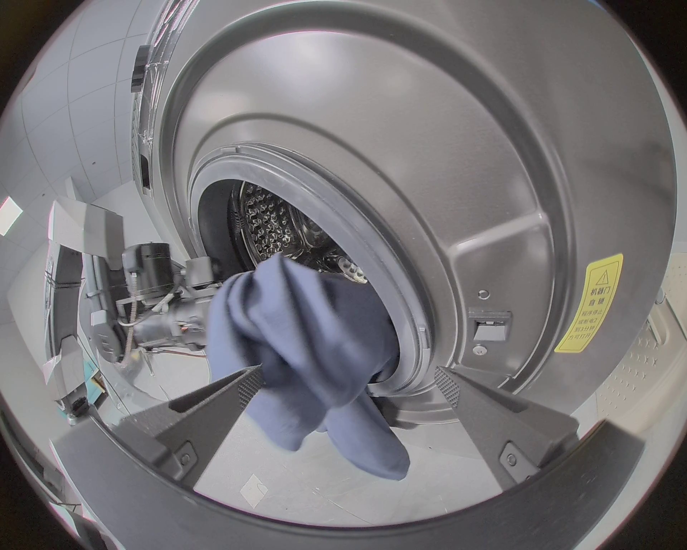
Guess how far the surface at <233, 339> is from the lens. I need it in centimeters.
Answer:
10.5cm
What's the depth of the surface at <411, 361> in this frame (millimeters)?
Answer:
129mm
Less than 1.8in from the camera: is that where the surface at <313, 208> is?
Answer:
no
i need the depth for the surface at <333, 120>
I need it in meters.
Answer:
0.065m
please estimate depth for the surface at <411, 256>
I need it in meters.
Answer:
0.087m
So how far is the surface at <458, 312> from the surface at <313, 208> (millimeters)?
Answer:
95mm
